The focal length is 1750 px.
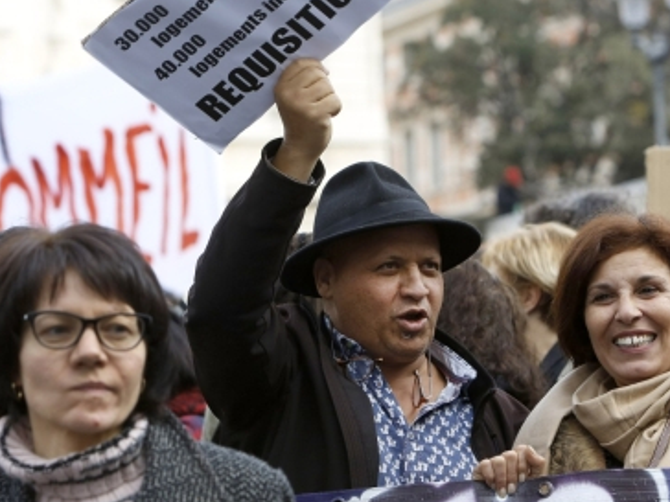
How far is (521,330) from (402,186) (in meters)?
0.93

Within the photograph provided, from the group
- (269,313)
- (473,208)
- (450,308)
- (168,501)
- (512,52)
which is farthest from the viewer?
(473,208)

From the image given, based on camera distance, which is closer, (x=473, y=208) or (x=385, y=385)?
(x=385, y=385)

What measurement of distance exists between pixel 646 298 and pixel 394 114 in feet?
124

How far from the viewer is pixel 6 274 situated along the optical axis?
9.16 ft

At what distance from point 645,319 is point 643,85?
33256 millimetres

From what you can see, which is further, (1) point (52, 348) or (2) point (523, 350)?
(2) point (523, 350)

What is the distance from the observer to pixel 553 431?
12.6ft

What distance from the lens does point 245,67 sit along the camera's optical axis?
3727mm

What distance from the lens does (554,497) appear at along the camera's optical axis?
3.70m

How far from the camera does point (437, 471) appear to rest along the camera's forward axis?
3756 millimetres

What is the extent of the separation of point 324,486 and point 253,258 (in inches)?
21.5

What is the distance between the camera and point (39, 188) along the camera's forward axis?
861 centimetres

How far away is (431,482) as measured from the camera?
12.1 feet

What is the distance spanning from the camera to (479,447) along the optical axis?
3865mm

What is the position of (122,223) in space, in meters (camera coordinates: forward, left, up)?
(8.99, 1.09, 0.14)

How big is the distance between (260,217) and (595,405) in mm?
897

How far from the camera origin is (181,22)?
3.71 meters

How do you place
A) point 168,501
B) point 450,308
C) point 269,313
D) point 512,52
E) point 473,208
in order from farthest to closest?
point 473,208, point 512,52, point 450,308, point 269,313, point 168,501

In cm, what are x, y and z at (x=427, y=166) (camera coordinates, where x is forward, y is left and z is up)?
(6319, -335, 305)

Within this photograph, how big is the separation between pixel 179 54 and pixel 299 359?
2.30 feet

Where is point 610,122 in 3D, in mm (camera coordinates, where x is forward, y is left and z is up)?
(37906, -5970, 2795)
